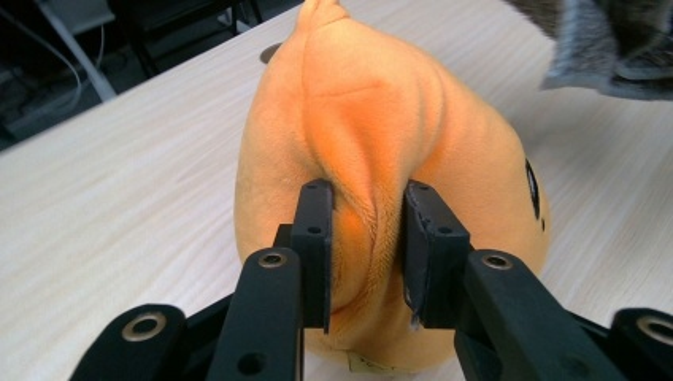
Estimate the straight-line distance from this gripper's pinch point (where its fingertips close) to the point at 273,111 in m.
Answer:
0.05

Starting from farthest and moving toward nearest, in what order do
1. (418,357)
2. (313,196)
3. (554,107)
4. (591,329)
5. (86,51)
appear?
1. (86,51)
2. (554,107)
3. (418,357)
4. (313,196)
5. (591,329)

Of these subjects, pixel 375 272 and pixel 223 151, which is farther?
pixel 223 151

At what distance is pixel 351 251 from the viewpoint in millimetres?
98

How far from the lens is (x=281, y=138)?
0.392ft

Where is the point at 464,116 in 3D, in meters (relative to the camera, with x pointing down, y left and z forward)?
(-0.028, -0.048, 0.130)

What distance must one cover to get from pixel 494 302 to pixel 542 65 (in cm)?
31.3

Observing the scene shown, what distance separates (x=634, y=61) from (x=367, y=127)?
149 mm

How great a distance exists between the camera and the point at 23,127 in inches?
62.17

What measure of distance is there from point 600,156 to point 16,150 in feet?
1.59

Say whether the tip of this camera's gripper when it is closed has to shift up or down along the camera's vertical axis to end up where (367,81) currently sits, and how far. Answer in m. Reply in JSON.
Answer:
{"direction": "up", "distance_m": 0.042}

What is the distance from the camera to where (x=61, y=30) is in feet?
4.77

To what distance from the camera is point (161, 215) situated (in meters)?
0.24

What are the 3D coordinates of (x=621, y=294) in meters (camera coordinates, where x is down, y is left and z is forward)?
(0.052, -0.142, 0.170)

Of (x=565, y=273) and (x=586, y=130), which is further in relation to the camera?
(x=586, y=130)

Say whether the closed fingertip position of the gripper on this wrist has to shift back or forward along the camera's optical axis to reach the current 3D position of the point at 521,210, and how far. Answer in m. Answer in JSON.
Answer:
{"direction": "forward", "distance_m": 0.023}

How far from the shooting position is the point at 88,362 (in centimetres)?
4.9

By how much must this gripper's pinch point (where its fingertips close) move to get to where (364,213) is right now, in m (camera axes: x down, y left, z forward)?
(-0.001, 0.002, -0.017)

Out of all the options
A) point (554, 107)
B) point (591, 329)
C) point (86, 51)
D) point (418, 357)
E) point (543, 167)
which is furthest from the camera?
point (86, 51)

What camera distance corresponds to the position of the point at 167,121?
317 mm

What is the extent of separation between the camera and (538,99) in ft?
0.89

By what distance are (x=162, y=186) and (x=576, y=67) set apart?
272mm

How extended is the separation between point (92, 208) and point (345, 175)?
242 mm

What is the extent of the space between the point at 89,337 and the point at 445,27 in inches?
15.64

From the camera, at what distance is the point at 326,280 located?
7.9 centimetres

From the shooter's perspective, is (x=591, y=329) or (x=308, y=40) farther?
(x=308, y=40)

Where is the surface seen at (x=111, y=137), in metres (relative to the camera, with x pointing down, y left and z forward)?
(-0.049, 0.205, 0.312)
